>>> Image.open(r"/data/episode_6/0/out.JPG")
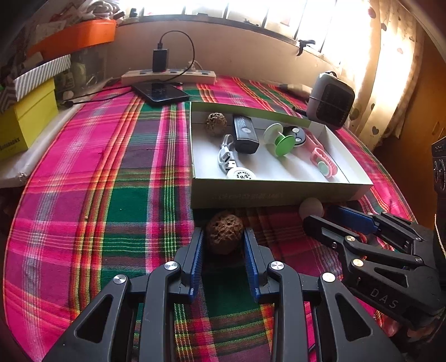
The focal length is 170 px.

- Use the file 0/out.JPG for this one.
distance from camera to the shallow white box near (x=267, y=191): 137 millimeters
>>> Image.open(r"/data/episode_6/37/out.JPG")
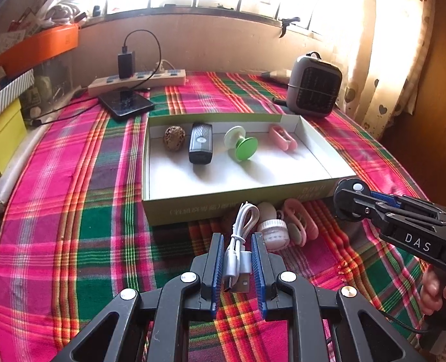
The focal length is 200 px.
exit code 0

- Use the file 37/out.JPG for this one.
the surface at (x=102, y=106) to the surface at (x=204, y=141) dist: 274 millimeters
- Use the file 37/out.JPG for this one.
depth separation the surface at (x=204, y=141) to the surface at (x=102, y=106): 105 millimeters
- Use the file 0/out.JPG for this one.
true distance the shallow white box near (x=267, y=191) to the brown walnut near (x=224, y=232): 51 millimeters
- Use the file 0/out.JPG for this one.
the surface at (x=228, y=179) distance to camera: 119 millimeters
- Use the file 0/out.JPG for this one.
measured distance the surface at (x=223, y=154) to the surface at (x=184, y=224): 80 millimeters
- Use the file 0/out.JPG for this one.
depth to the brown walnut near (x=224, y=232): 110 millimeters
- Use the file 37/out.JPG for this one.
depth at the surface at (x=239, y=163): 246 millimeters
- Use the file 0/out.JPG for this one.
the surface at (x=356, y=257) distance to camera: 81 millimeters
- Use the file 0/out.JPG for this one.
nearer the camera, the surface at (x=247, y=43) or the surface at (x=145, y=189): The surface at (x=145, y=189)
